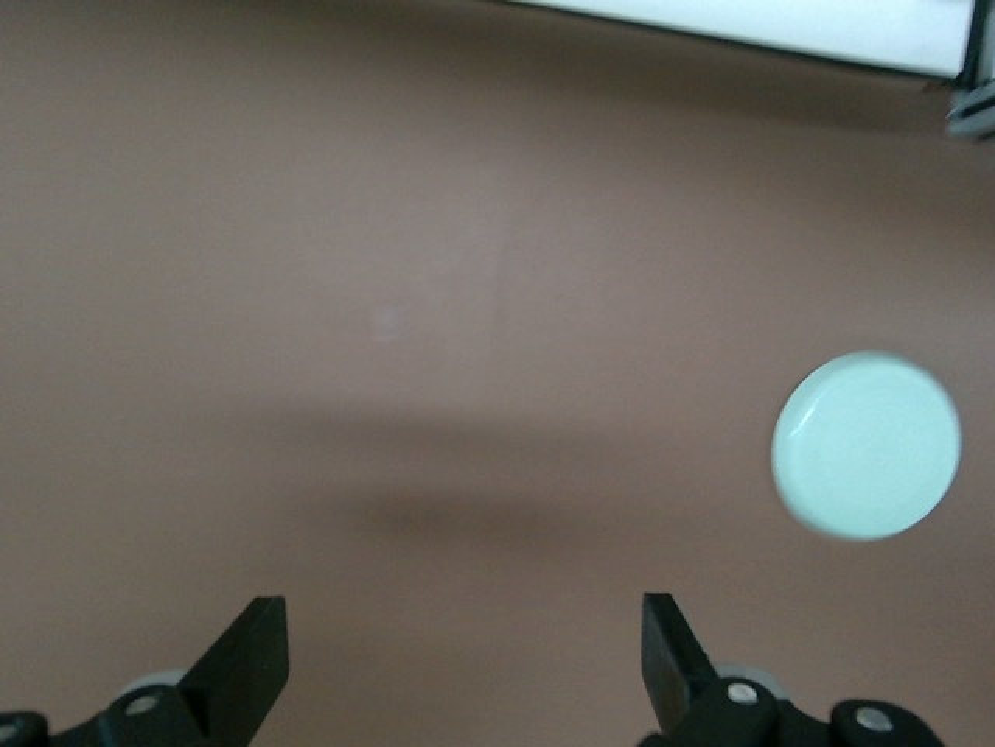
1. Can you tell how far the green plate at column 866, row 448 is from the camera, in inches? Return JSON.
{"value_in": 21.6}
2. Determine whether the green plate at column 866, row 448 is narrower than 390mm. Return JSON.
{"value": true}
